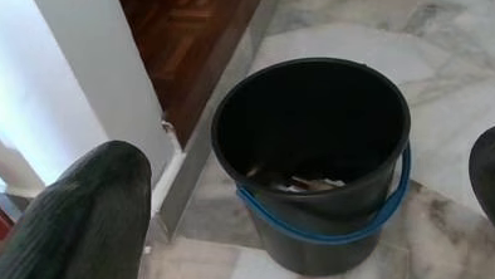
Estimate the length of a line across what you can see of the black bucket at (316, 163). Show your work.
Real span ≈ 26.5 cm
Edge pixels: (245, 201), (408, 116)
Span in pixels = sqrt((408 - 245)^2 + (201 - 116)^2) = 184 px
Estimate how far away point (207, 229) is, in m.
0.982
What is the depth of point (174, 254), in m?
0.955
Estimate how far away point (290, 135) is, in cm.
93.2
